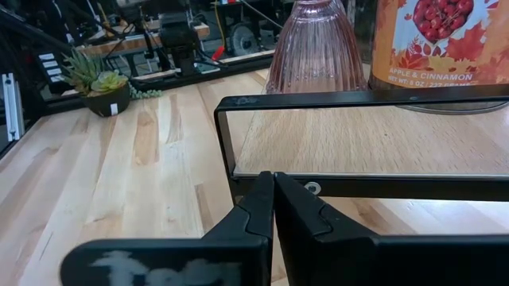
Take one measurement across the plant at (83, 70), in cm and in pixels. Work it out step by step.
Actual span ~ 7.3 cm
Endpoints: (68, 61), (96, 79)
Span in pixels = sqrt((96 - 68)**2 + (79 - 61)**2) = 33 px
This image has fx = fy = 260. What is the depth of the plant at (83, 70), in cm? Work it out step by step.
Distance = focal length * actual span / span in pixels = 260 * 7.3 / 33 = 57.5 cm
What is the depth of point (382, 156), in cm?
11.6
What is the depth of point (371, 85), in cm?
17.1
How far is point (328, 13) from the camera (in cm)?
15.5
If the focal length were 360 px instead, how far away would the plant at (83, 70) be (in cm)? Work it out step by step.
Distance = focal length * actual span / span in pixels = 360 * 7.3 / 33 = 79.6 cm
